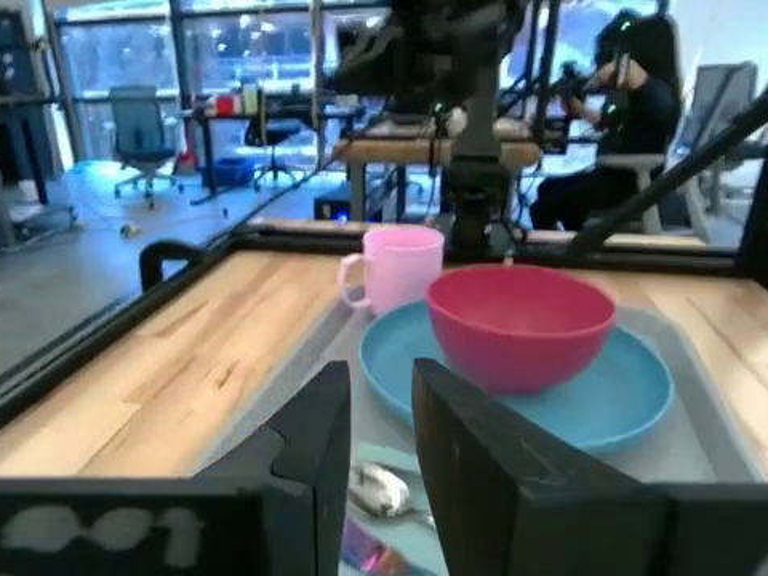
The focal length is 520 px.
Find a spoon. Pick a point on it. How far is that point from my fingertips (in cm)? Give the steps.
Where the fingertips would meet: pixel (386, 383), depth ≈ 11.0 cm
Spoon: pixel (378, 490), depth ≈ 34.1 cm
Forward = object depth - fingertip depth = 34.1 - 11.0 = 23.1 cm
Right of the fingertips ≈ 1.7 cm
Down from the fingertips ≈ 11.1 cm
Distance = sqrt(forward^2 + right^2 + down^2) = sqrt(23.1^2 + 1.7^2 + 11.1^2) = 25.7 cm
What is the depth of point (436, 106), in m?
0.494
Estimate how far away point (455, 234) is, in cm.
73.9
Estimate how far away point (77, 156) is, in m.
5.293
